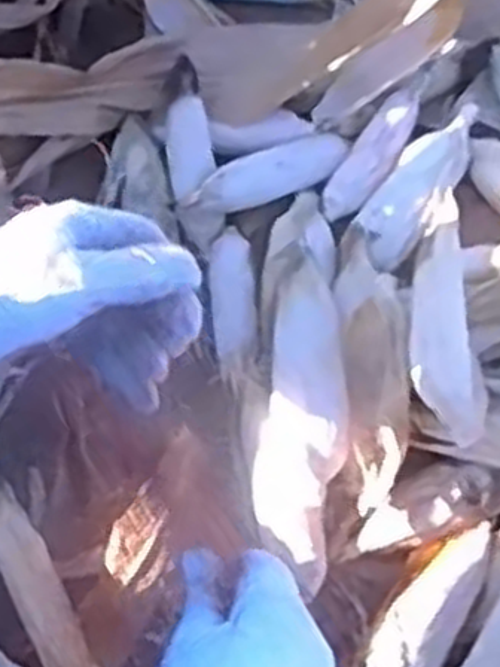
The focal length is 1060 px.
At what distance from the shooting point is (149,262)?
1.746 feet

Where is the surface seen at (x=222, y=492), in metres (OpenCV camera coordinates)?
(-0.023, 0.124, 0.855)

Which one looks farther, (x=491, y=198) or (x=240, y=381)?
(x=491, y=198)

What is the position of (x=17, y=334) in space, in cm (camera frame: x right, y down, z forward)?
(-11.5, 0.0, 51.8)

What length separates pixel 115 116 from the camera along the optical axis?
108.2 centimetres

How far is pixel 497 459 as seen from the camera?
95.7 cm

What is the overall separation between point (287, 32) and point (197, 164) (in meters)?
0.175

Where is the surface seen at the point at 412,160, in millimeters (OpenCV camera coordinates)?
(164, -177, 1087)

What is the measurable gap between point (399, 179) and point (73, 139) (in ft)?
1.091

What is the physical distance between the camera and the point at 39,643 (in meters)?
0.839

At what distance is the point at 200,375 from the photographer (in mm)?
1021

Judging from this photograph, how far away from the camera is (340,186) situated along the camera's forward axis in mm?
1091

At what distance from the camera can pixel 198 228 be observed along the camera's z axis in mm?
1052

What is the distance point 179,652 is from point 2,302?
0.180 metres

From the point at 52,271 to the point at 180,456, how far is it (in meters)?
0.379

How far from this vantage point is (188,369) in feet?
3.334

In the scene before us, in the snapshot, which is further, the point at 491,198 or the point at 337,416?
the point at 491,198

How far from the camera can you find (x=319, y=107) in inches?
43.42

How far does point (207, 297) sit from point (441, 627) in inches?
14.35

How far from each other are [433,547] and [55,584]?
32.5cm
